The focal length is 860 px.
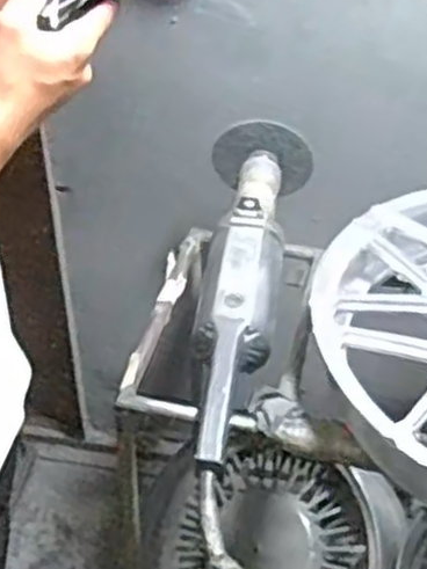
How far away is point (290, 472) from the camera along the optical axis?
4.020 feet

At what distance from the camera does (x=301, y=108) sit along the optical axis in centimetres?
121.0

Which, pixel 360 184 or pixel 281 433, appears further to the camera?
pixel 360 184

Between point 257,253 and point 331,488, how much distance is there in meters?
0.404

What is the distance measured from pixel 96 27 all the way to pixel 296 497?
792 mm

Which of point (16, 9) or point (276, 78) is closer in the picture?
point (16, 9)

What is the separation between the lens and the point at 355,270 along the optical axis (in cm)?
101.4

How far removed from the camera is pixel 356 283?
1014 millimetres

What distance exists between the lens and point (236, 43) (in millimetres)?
1167

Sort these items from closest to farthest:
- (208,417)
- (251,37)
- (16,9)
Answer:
(16,9) < (208,417) < (251,37)

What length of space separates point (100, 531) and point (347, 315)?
0.828 m

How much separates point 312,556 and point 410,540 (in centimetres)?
14.1

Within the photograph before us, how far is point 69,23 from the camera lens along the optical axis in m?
0.595

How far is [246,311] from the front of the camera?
923mm

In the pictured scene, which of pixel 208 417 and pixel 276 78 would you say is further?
pixel 276 78

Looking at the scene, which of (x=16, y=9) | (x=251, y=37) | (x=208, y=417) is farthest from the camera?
(x=251, y=37)

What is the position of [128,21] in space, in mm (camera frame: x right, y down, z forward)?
(-116, -360, 1148)

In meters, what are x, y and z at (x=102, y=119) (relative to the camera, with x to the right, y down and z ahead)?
(-0.165, -0.246, 1.262)

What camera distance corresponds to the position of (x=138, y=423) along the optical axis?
1564 mm

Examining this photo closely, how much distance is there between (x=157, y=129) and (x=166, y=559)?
62.6 cm

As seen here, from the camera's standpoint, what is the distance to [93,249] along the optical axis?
1405mm

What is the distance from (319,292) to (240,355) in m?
0.107

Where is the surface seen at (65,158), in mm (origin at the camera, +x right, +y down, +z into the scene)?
(-225, -194, 1299)
